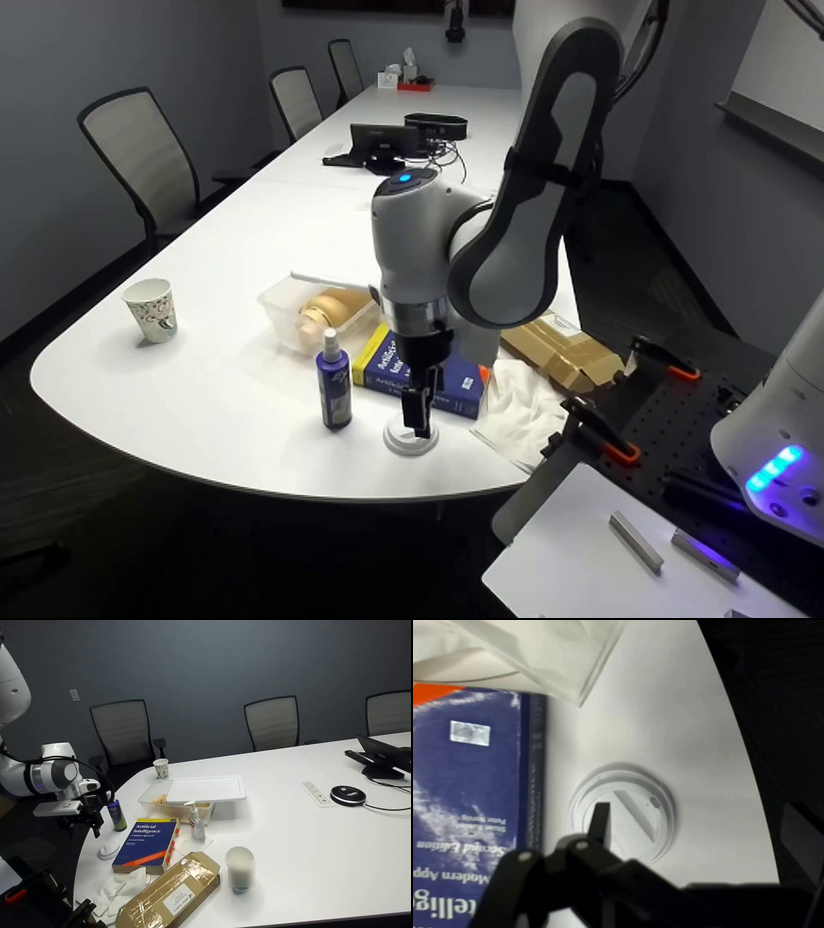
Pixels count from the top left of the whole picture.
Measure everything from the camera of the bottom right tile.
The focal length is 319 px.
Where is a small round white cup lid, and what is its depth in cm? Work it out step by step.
Pixel: (637, 815)
Endpoints: (581, 784), (671, 837)
Span in the image = √((671 - 581)² + (837 - 784)²) = 104 px
True span ≈ 8.9 cm
Depth = focal length · true span / span in the image = 319 · 8.9 / 104 = 27.3 cm
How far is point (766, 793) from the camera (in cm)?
103.7
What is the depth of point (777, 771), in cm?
102.4
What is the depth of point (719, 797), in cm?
27.0
